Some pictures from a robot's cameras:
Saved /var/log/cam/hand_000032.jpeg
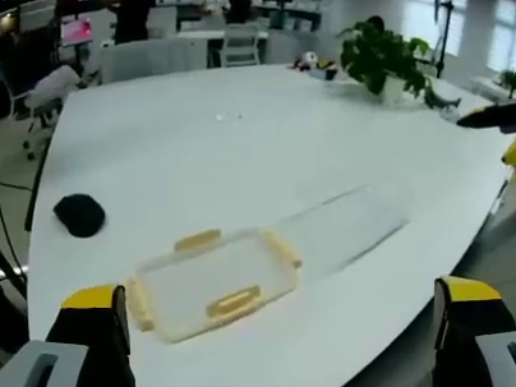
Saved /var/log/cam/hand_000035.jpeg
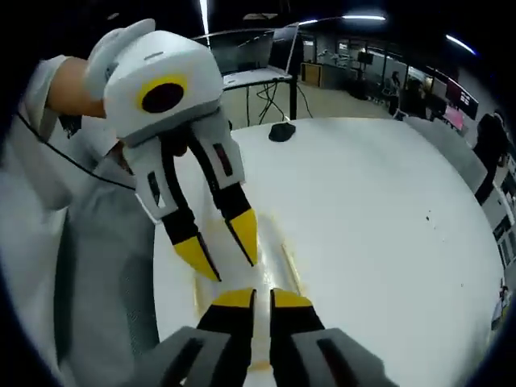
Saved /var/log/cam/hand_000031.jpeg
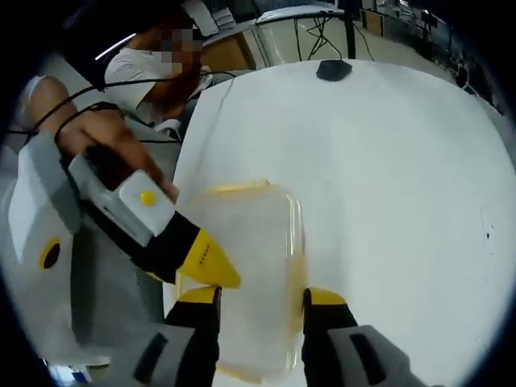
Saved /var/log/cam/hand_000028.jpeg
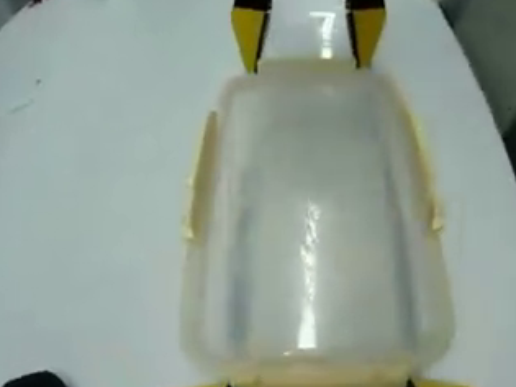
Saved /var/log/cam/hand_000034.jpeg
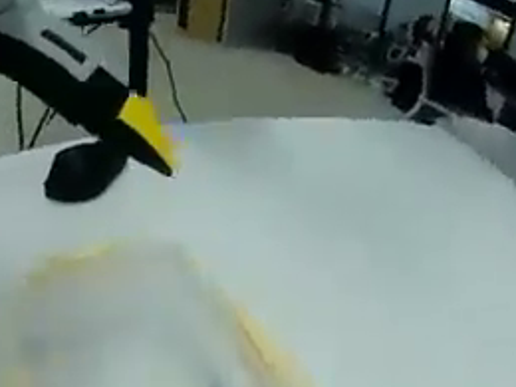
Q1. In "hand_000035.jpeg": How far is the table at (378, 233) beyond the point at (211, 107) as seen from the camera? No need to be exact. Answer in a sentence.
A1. The table at (378, 233) is farther by 158 mm.

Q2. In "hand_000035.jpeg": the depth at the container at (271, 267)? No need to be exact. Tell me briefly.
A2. Roughly 242 mm.

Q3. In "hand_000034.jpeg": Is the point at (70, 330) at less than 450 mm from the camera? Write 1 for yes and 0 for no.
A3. 1

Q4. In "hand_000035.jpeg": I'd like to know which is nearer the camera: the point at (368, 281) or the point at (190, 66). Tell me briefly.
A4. the point at (190, 66)

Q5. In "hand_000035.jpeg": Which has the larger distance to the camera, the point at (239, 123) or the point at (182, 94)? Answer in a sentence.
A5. That's the point at (239, 123).

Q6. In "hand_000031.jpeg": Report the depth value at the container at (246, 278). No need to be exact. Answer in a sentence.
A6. Its depth is about 192 mm.

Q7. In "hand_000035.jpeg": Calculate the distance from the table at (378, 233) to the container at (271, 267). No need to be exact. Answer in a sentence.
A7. My estimate is 210 mm.

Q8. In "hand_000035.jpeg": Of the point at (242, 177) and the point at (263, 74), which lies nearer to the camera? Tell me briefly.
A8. The point at (242, 177), it seems.

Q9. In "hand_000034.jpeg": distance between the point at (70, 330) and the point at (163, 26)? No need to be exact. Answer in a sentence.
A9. I get 5003 mm.

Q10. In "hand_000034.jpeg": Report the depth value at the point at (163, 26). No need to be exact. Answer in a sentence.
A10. The depth is 4688 mm.

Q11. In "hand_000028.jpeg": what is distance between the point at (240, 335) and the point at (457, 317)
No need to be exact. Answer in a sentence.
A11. It comes to 137 mm.

